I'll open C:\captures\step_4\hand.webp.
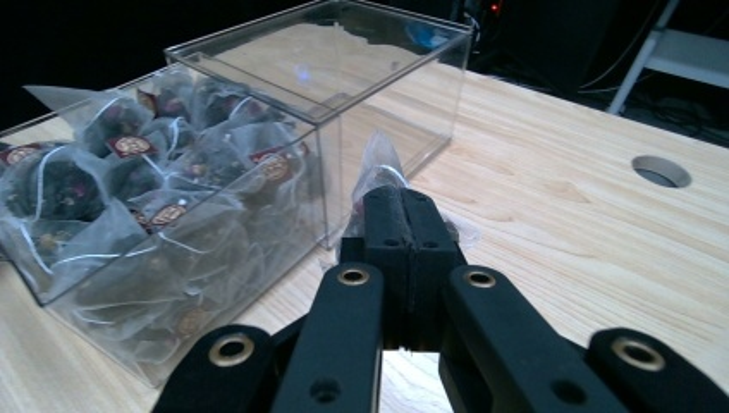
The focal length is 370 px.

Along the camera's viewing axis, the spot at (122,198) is 20.2 cm out.
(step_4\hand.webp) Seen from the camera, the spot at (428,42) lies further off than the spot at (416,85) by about 6.1 cm.
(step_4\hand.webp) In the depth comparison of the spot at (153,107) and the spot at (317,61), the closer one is the spot at (153,107).
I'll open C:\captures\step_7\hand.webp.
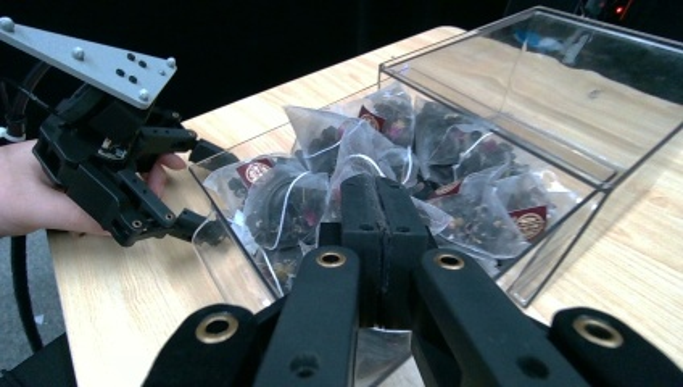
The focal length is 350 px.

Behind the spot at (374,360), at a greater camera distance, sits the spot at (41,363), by 15.4 cm.
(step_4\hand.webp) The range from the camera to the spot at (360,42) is 39.0 cm.
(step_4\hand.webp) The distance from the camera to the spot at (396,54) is 36.9 cm.
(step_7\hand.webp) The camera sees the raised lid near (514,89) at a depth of 37.2 cm.
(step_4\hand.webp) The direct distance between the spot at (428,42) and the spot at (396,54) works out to 4.3 cm.
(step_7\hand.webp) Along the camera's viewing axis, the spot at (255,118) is 39.2 cm out.
